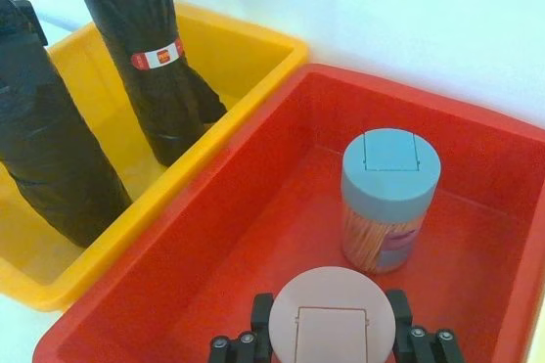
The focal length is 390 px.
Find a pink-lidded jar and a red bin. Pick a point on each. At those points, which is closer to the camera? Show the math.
Pink-lidded jar: pixel (332, 338), depth ≈ 14.6 cm
Red bin: pixel (509, 294), depth ≈ 16.7 cm
Depths: 14.6 < 16.7
Closer to the camera: pink-lidded jar
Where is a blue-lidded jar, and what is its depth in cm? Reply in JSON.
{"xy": [391, 196], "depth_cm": 18.1}
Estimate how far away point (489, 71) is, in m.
0.237
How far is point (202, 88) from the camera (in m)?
0.274
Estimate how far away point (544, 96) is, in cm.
23.1
